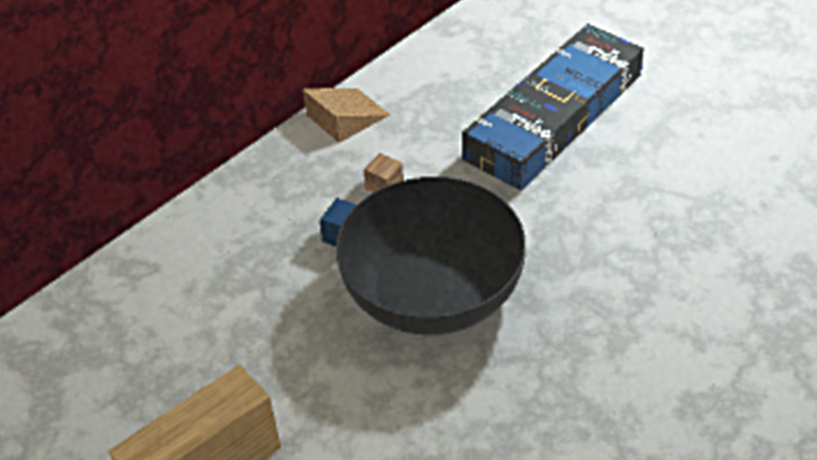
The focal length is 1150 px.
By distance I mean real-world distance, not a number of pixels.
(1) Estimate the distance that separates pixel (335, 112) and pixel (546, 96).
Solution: 20 centimeters
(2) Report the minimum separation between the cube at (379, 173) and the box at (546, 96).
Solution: 6 centimeters
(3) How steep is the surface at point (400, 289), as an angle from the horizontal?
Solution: 0 degrees
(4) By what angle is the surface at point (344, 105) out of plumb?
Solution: 62 degrees
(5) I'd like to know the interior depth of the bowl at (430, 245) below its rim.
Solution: 5 centimeters
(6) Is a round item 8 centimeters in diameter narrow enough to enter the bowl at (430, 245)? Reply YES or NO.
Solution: YES
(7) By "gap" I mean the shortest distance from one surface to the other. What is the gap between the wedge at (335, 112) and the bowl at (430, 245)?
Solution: 13 centimeters
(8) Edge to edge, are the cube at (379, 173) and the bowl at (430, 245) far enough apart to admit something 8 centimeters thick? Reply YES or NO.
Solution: NO
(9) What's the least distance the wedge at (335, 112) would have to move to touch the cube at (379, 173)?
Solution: 6 centimeters
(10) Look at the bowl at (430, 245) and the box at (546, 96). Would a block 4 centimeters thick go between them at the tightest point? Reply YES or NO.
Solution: YES
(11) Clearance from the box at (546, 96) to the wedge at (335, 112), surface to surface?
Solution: 10 centimeters
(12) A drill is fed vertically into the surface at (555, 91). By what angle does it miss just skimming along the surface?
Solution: 90 degrees
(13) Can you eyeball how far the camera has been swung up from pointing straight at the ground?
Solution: 43 degrees
